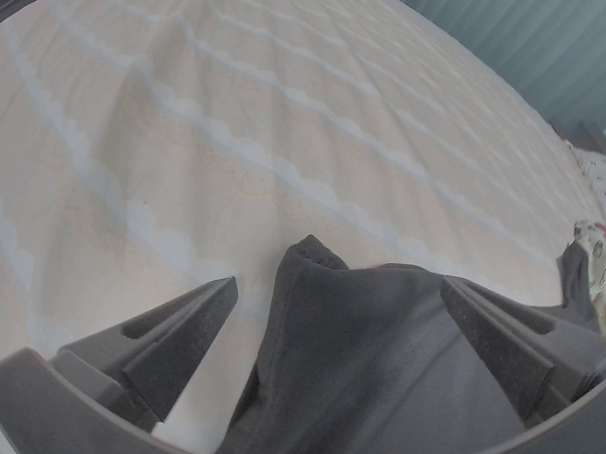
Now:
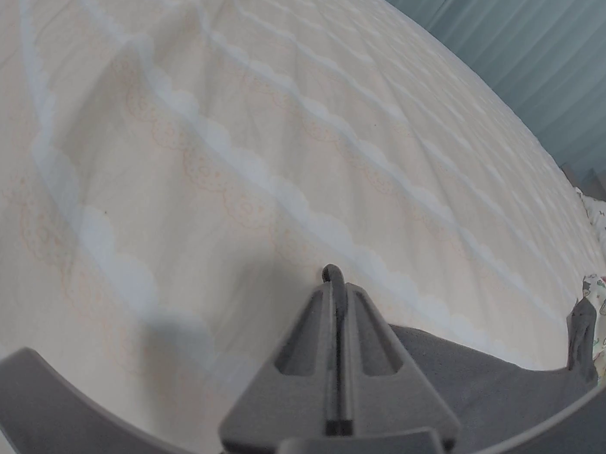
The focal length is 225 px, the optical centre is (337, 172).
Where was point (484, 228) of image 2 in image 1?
[459, 181]
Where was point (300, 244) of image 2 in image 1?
[296, 203]
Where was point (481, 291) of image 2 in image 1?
[459, 234]
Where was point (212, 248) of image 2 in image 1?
[231, 214]
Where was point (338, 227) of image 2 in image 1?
[325, 188]
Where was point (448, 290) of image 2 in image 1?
[426, 233]
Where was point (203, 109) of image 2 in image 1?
[205, 110]
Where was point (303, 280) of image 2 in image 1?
[301, 229]
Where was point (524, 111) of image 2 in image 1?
[508, 70]
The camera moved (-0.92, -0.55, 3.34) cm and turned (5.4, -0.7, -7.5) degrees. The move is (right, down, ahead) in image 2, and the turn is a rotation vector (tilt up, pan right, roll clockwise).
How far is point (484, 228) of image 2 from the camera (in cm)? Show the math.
In image 1: (459, 181)
Lens distortion: too large to triangulate
Depth by eye ≈ 19.3 cm
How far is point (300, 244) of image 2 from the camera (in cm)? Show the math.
In image 1: (296, 203)
Lens distortion: small
Corrected for the turn = (296, 203) rotated by (-5.4, 0.7, 7.5) degrees = (293, 219)
Shift in y = 219 - 244 = -25 px
Pixels from centre = 219 - 172 = 47 px
Depth = (focal length * move down - pixels from centre * move ahead) / shift = (225 * (-0.55) - 47 * 3.34) / (-25) = (-123.75 - 156.98) / (-25) = -280.73 / (-25) = 11.2 cm
